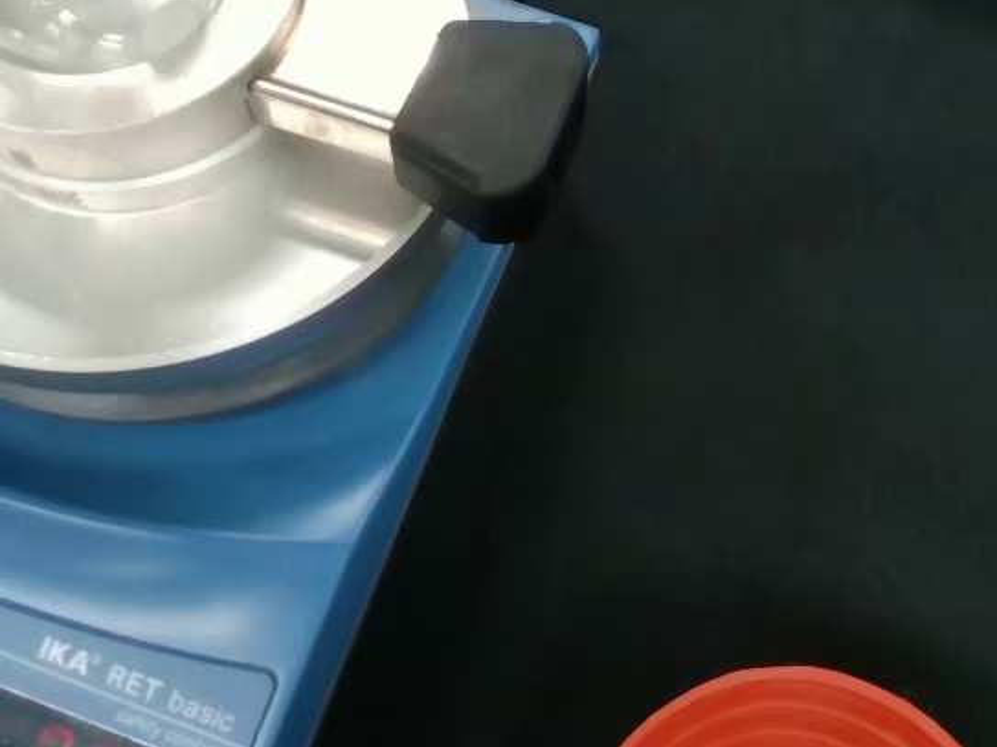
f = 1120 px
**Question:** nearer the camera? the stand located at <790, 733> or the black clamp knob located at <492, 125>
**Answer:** black clamp knob

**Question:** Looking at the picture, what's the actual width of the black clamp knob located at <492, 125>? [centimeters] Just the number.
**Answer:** 3.1

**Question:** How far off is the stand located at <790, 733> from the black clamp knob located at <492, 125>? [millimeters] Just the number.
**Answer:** 142

